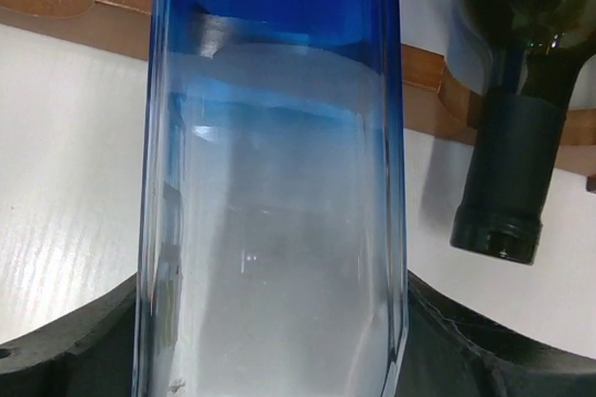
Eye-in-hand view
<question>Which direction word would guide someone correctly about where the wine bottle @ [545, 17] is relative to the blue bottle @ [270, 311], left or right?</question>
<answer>Right.</answer>
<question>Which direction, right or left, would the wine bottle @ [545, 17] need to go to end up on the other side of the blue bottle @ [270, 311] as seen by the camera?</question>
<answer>Left.</answer>
